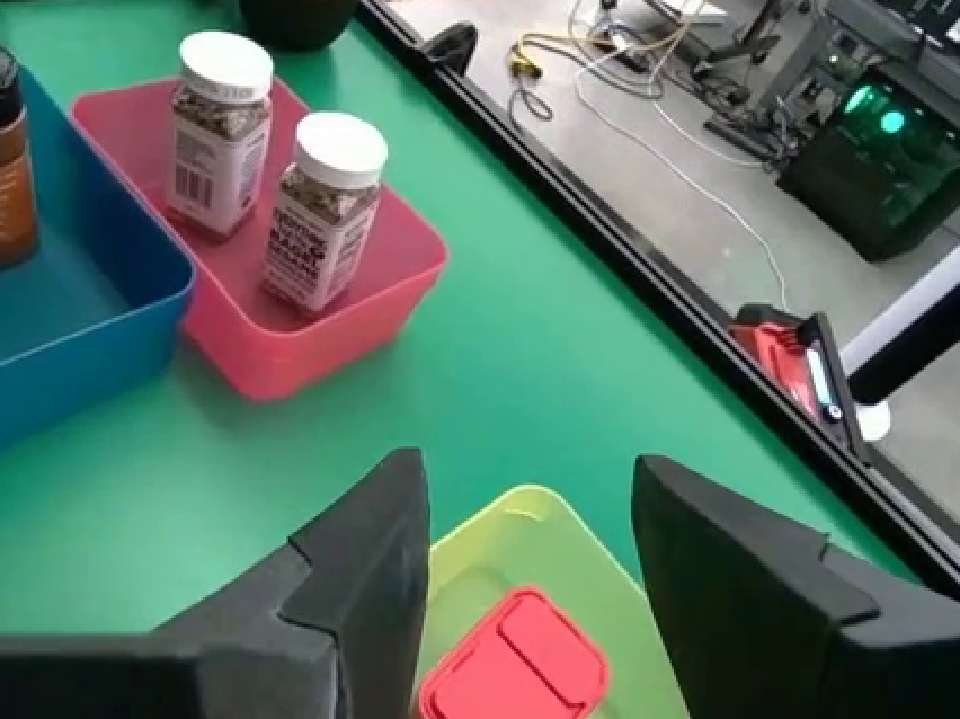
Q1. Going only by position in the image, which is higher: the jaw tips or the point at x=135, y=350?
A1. the point at x=135, y=350

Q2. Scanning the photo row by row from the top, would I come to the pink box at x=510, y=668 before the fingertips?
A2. no

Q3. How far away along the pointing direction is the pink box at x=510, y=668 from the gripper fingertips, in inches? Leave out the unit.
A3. 3.9

